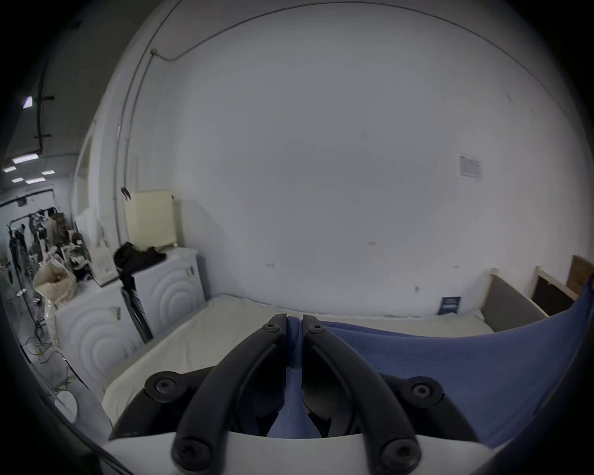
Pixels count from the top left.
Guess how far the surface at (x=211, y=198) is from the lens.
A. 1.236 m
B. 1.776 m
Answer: A
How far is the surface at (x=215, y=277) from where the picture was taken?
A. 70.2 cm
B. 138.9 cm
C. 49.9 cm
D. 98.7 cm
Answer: B
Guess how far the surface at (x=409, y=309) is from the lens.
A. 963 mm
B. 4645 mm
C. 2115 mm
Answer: A
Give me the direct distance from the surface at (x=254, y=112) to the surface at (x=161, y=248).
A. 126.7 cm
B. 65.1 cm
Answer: A
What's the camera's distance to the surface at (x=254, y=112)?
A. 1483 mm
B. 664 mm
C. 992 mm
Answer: C
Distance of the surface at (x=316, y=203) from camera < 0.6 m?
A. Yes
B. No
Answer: B
